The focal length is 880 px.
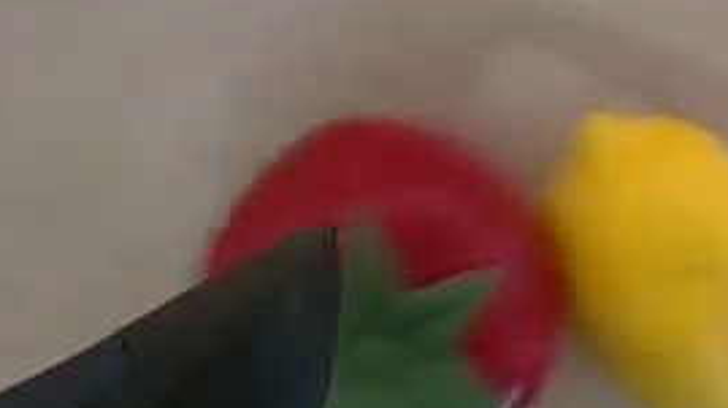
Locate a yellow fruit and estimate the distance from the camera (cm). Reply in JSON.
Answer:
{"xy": [675, 271], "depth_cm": 15.4}

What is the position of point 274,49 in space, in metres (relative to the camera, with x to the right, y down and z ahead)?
(-0.019, -0.034, 0.195)

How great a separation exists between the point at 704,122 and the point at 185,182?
117 mm

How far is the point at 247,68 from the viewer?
0.20m

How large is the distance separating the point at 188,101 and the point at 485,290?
0.09 meters

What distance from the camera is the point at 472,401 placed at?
0.490 ft

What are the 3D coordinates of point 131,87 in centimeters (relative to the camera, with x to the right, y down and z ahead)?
(-5.0, -2.6, 20.0)

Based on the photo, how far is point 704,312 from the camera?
0.16m

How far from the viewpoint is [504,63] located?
19.1 centimetres

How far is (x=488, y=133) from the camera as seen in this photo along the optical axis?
0.20 meters

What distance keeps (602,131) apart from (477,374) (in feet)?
0.17

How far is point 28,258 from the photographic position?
0.21m

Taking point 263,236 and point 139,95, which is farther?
point 139,95

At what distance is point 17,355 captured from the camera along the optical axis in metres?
0.21

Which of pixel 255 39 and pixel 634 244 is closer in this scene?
pixel 634 244

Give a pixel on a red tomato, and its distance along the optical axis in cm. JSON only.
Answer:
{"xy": [374, 309], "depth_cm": 14.8}

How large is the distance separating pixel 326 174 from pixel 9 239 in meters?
0.09

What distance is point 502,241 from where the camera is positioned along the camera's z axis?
5.96 inches

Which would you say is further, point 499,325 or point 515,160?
point 515,160
